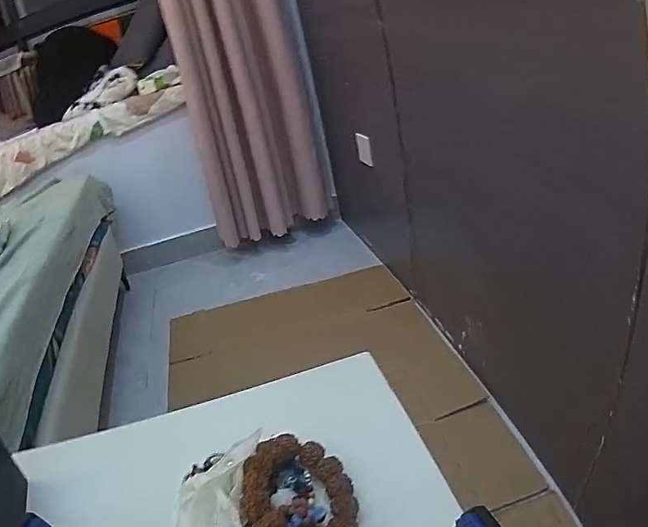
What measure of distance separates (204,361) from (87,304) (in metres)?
0.341

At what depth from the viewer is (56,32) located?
1.835 m

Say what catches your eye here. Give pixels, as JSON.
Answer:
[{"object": "brown bead bracelet", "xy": [302, 499]}, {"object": "clear plastic bag", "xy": [208, 520]}]

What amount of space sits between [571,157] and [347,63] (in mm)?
906

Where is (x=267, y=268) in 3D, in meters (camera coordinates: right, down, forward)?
(-0.192, 0.015, 1.711)

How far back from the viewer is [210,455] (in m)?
0.369

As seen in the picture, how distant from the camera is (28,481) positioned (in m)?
0.356

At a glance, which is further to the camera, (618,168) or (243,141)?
(243,141)

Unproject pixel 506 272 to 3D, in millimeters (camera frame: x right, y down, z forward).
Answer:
(323, 4, 856)

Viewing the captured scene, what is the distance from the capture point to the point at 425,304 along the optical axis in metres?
1.305

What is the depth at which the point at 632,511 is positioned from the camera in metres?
0.551

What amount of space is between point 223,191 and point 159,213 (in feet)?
1.019

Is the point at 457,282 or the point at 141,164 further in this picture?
the point at 141,164

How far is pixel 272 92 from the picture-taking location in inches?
65.53

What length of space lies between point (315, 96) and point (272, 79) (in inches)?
7.93

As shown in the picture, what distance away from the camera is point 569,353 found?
2.306ft

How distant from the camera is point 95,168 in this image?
5.538ft

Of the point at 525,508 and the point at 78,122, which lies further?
the point at 78,122
